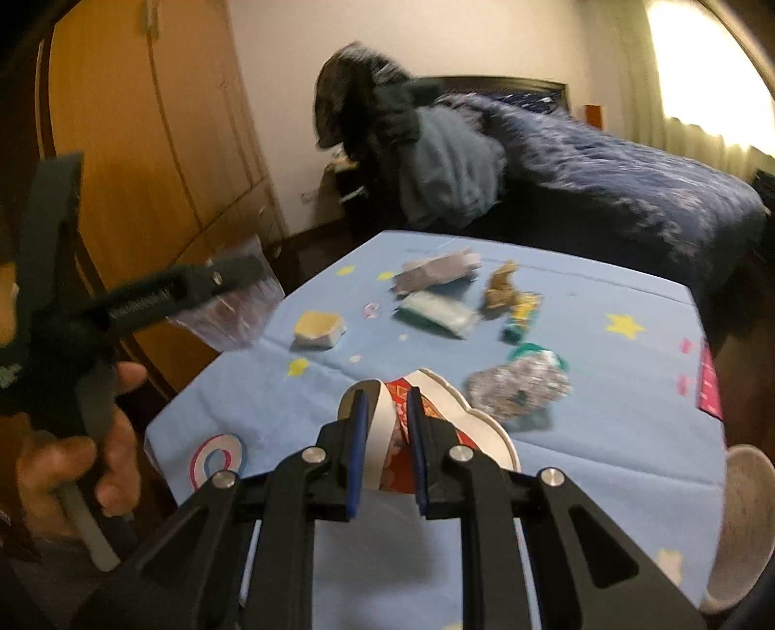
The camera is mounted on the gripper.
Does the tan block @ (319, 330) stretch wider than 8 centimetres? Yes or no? no
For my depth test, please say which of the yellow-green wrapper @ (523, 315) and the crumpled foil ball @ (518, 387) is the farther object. It's the yellow-green wrapper.
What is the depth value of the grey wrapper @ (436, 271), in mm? About 339 millimetres.
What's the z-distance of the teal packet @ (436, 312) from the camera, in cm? The camera is 31.7 centimetres from the teal packet @ (436, 312).
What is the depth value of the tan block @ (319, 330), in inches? 12.7 inches, roughly.
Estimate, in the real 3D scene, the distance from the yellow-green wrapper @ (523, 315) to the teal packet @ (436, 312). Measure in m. Roughly 0.094 metres.
